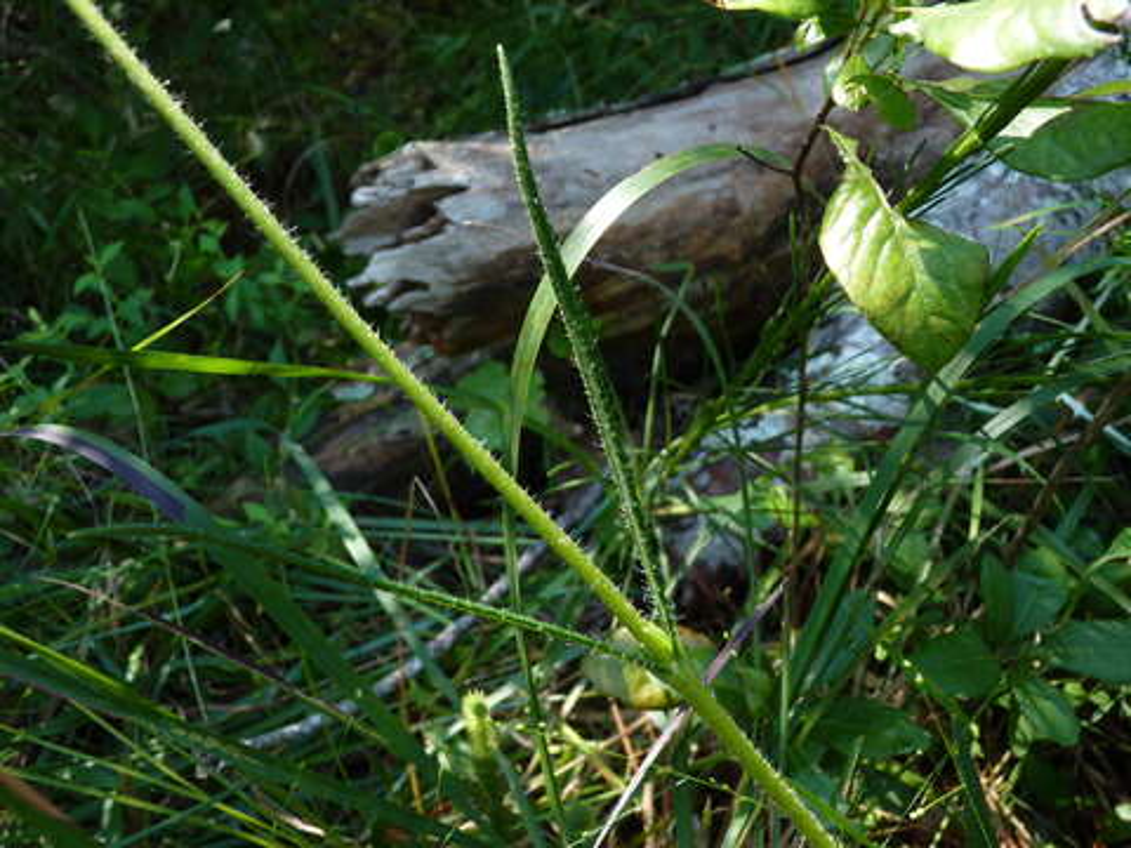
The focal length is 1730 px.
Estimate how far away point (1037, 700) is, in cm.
62.5
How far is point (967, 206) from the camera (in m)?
0.900
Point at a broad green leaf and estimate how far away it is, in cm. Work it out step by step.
Position in the image: (901, 267)
Endpoints: (830, 130), (962, 345)
Apparent size = √((962 - 830)² + (345 - 130)²) = 252 px
True size ≈ 7.0 cm
Depth = focal length × true size / apparent size = 1730 × 7.0 / 252 = 48.1 cm
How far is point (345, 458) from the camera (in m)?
1.000
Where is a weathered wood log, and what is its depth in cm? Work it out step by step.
Position in the image: (691, 217)
Endpoints: (352, 283), (950, 133)
Apparent size = √((950 - 352)² + (283 - 133)²) = 617 px
True size ≈ 33.3 cm
Depth = focal length × true size / apparent size = 1730 × 33.3 / 617 = 93.4 cm
